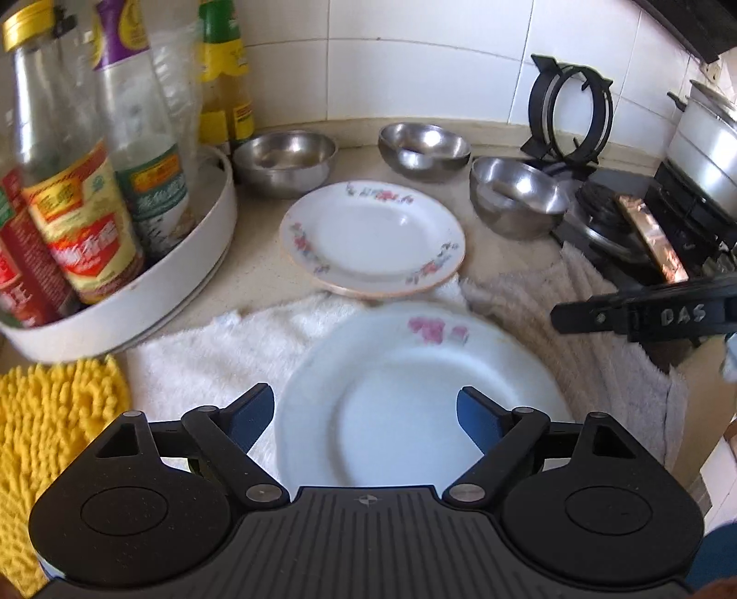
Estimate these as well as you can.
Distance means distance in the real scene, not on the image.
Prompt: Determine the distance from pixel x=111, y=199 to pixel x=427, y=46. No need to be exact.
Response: 46 centimeters

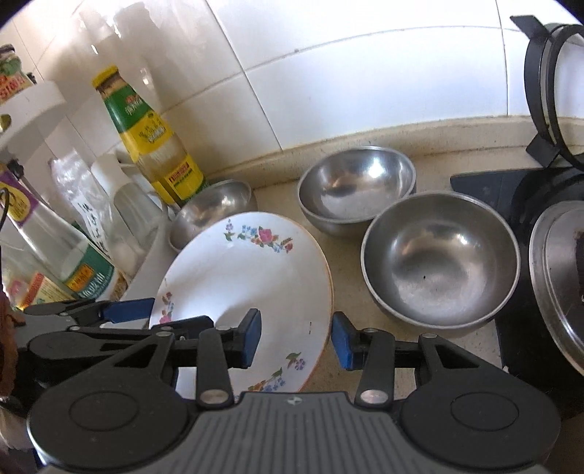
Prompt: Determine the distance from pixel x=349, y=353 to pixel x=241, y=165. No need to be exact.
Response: 35 centimeters

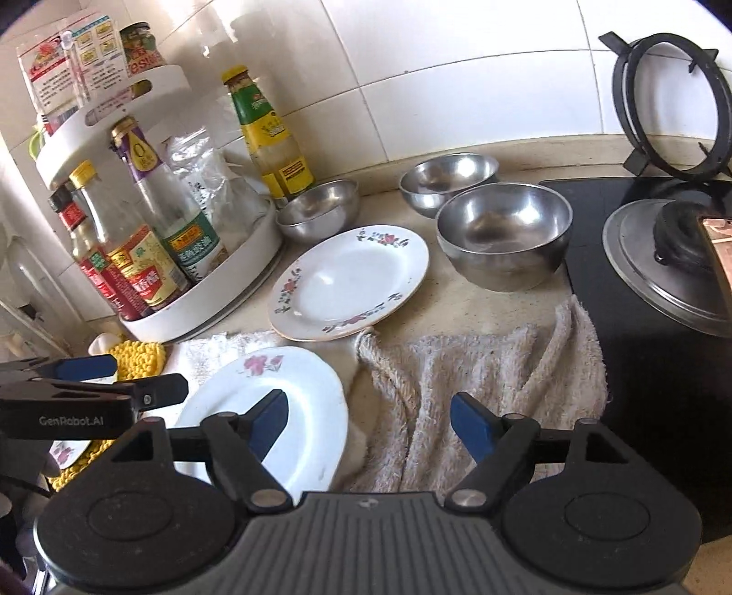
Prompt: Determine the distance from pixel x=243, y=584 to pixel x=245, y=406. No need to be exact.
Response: 25 centimeters

